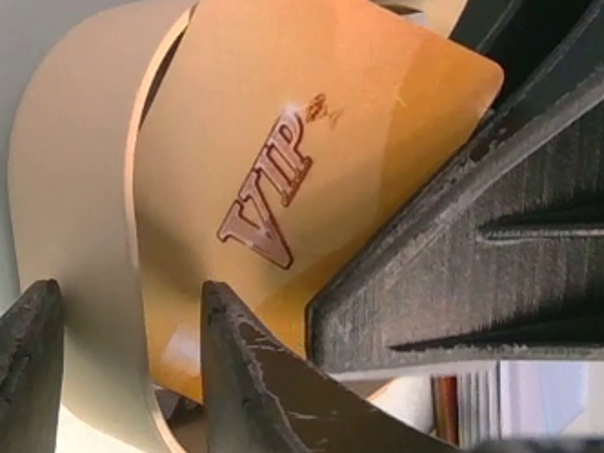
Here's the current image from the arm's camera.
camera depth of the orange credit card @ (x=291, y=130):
14.1 centimetres
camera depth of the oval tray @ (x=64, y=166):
13.9 centimetres
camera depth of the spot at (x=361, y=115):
14.2 centimetres
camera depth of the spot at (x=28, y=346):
10.4 centimetres
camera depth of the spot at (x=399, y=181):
14.6 centimetres
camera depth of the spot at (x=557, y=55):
14.7 centimetres
